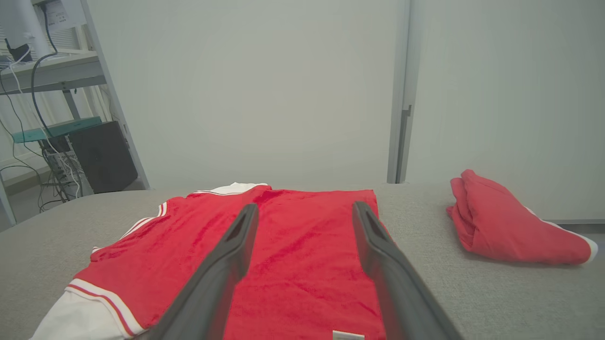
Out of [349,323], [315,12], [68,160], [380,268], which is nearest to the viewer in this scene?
[380,268]

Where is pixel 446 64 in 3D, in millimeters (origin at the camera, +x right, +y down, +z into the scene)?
(413, -358, 651)

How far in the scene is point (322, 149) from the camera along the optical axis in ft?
2.649

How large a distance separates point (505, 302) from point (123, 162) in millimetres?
2186

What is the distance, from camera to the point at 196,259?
1.039 ft

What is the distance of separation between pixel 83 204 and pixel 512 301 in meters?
0.805

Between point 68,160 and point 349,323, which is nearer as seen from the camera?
point 349,323

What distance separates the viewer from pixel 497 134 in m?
0.710

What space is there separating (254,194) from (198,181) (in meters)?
0.582

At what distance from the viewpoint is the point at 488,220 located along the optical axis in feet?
0.941

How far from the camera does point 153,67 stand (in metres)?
0.762

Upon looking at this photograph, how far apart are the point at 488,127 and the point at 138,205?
976 millimetres

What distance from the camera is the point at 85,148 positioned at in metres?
1.378

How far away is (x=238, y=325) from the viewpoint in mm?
233

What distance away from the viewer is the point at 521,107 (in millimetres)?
667

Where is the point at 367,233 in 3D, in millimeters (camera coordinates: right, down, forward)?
(24, 16, 87)

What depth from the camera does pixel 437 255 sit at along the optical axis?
0.976ft

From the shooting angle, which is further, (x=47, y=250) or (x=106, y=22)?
(x=106, y=22)

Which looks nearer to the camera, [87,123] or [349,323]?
[349,323]

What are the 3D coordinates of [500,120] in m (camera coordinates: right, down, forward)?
(0.607, -0.212, 0.692)

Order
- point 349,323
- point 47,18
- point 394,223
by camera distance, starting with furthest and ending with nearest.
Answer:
1. point 47,18
2. point 394,223
3. point 349,323

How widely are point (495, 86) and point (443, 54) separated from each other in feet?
0.601

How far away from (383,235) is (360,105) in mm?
720
